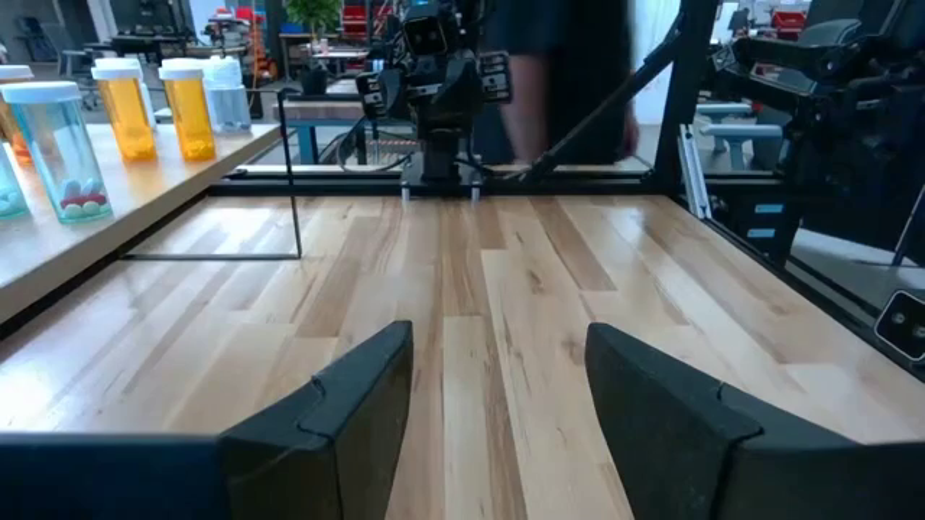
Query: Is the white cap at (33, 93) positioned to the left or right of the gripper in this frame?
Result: left
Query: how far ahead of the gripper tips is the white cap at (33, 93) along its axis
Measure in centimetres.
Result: 11.4 cm
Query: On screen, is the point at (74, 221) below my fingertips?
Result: no
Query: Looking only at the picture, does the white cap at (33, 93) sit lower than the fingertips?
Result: no
